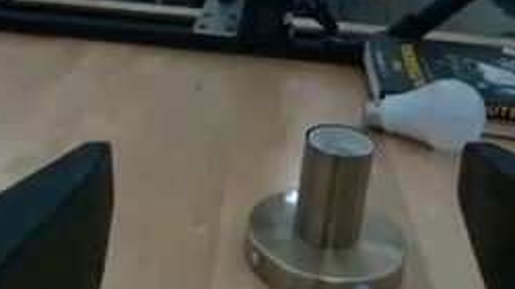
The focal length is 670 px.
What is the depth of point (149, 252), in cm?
38.3
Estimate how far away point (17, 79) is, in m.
0.600
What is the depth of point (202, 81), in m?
0.640
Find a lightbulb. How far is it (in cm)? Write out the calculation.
Location: (429, 110)
Endpoints: (363, 105), (488, 119)
Apparent size = sqrt((488 - 363)^2 + (119 - 105)^2) = 126 px
Actual size ≈ 10.1 cm
Distance = focal length * actual size / apparent size = 670 * 10.1 / 126 = 53.7 cm
